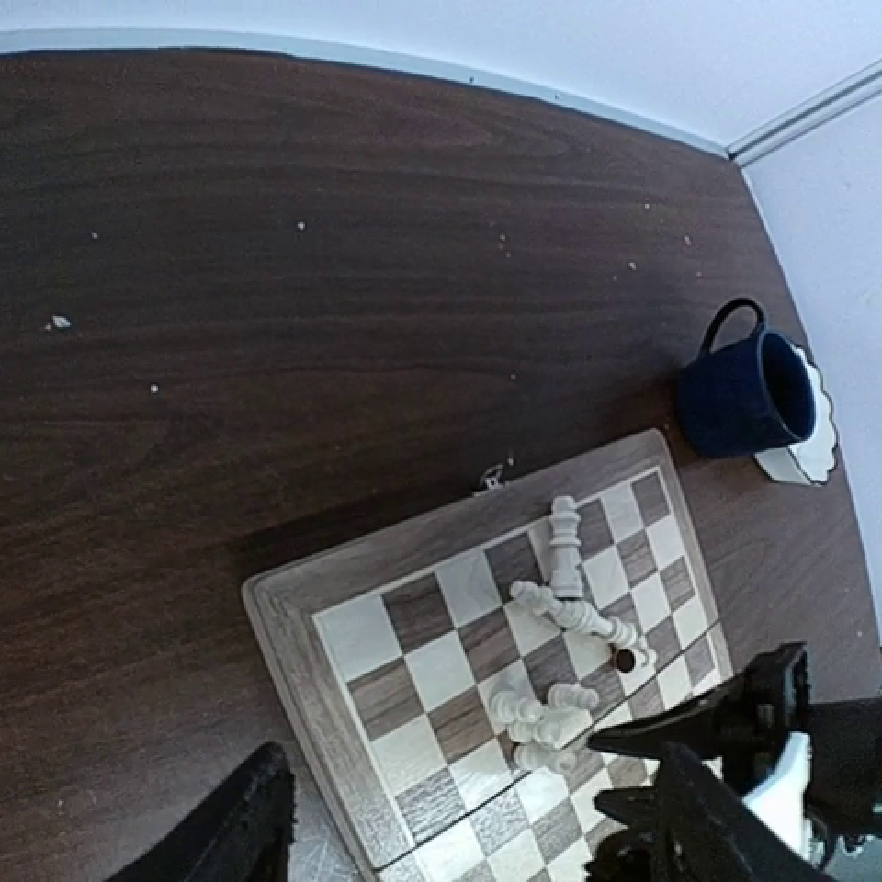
**Tell me whether the dark blue mug sits left of the fingers. Format: JSON**
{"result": false}

**Tell me whether the small pawn at (531, 757) sits left of the fingers. Format: JSON**
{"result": false}

**Tell me whether the board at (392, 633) sits left of the fingers. Format: JSON**
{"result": true}

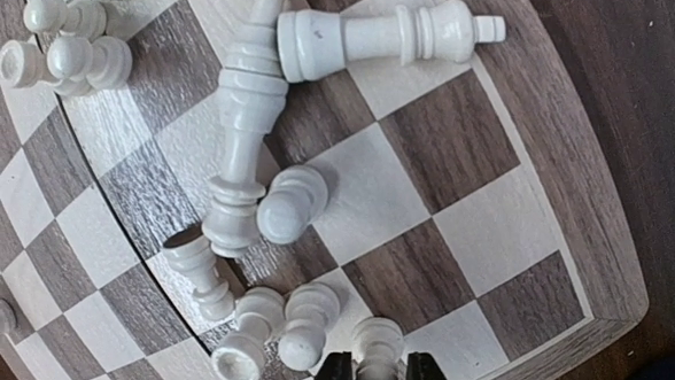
**Tell me whether the small pawn at (312, 309) sits left of the fingers. Format: JSON**
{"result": true}

